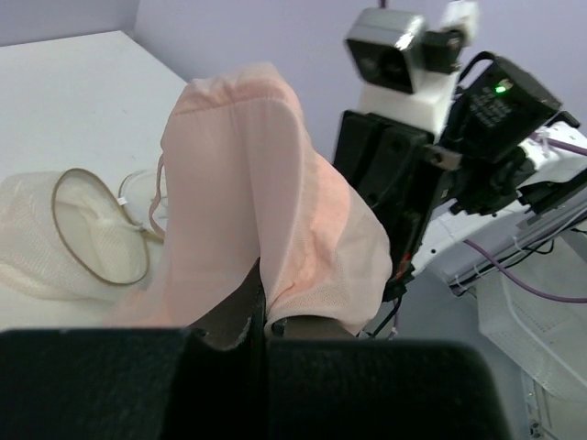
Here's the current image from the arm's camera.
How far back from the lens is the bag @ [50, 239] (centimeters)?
about 36.3cm
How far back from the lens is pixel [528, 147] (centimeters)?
about 36.4cm
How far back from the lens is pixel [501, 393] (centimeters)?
about 74.0cm
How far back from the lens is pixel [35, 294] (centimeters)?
about 41.2cm
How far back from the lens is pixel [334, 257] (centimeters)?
about 11.3cm
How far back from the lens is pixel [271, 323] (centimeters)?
about 8.3cm
